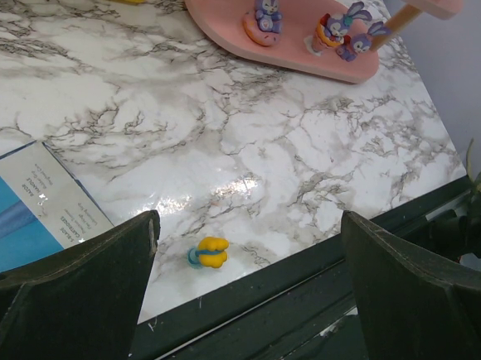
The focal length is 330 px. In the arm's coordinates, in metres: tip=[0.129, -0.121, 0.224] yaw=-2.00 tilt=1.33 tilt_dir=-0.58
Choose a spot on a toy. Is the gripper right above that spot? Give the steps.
Toy: at (209, 254)
Spot straight below the gripper: (143, 274)
Offset right in the image ~ 0.050 m
Offset up in the image ~ 0.016 m
Image right, in the arm's axes = (cos(yaw), sin(yaw)) = (cos(-2.00), sin(-2.00)) = (-0.416, -0.909)
Image up, in the arm's axes = (-sin(yaw), cos(yaw)) = (0.909, -0.416)
Move = offset right * image right + offset up * image up = 0.050 * (-0.416, -0.909) + 0.016 * (0.909, -0.416) = (-0.006, -0.052) m
New position = tip + move = (0.129, -0.121) + (-0.006, -0.052) = (0.123, -0.173) m
Distance to move = sqrt((-0.006)**2 + (-0.052)**2) = 0.052 m
Lined up (within 0.02 m)? 0.052 >= 0.02, so no
